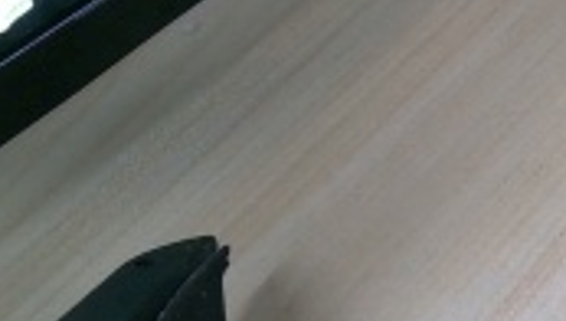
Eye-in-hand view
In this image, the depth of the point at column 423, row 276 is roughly 108 mm.
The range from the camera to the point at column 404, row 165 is 120 mm.
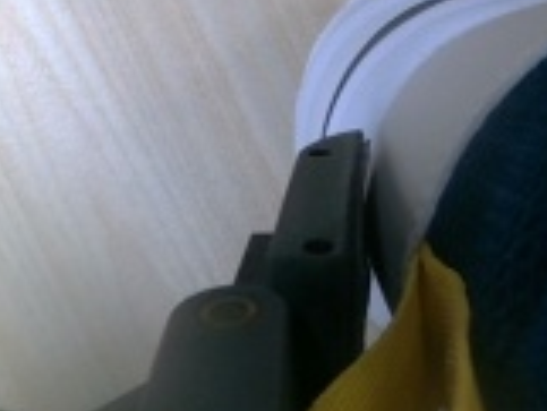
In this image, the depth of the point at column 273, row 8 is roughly 150 mm.
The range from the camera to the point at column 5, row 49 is 165 mm.
